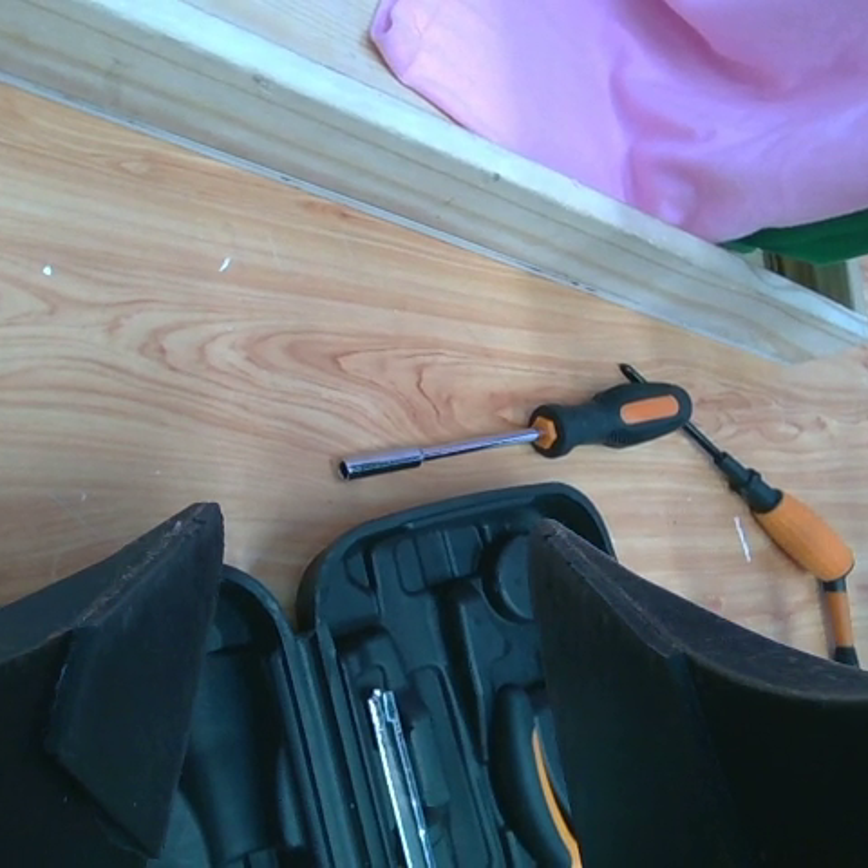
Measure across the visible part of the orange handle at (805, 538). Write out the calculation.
Actual size ≈ 2.7 cm
Endpoints: (789, 555), (824, 521)
Size in pixels = √((824 - 789)² + (555 - 521)²) = 49 px
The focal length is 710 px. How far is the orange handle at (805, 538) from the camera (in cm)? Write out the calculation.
Distance = focal length · actual size / size in pixels = 710 · 2.7 / 49 = 39.1 cm
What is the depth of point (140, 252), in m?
0.26
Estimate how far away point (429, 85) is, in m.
0.34
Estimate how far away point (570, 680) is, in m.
0.11
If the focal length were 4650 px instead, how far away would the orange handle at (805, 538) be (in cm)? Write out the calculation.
Distance = focal length · actual size / size in pixels = 4650 · 2.7 / 49 = 256.2 cm
